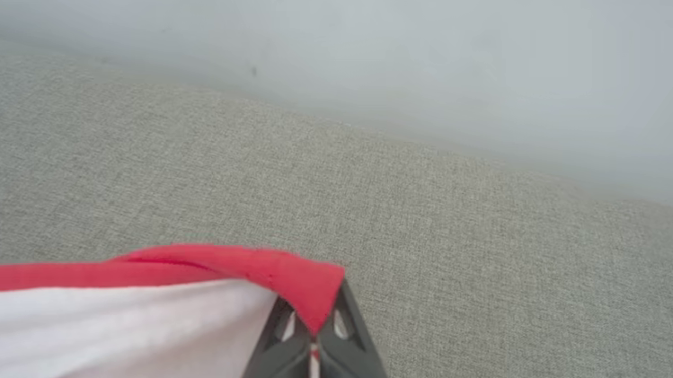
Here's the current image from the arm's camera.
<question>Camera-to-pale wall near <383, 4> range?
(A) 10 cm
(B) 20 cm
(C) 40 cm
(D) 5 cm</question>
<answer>C</answer>
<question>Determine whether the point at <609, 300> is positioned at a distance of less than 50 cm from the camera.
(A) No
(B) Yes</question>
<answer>B</answer>
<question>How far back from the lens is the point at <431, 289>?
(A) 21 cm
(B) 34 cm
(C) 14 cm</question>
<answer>A</answer>
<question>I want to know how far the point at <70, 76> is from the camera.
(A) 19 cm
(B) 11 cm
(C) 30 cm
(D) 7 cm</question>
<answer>C</answer>
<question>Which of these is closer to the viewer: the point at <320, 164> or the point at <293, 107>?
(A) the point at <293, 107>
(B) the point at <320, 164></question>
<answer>B</answer>
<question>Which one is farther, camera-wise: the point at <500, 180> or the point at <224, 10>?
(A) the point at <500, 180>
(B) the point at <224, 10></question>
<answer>B</answer>
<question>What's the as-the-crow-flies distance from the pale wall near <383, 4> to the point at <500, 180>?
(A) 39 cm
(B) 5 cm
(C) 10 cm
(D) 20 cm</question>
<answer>D</answer>
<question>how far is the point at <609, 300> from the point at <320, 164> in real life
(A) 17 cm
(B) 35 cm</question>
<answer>A</answer>
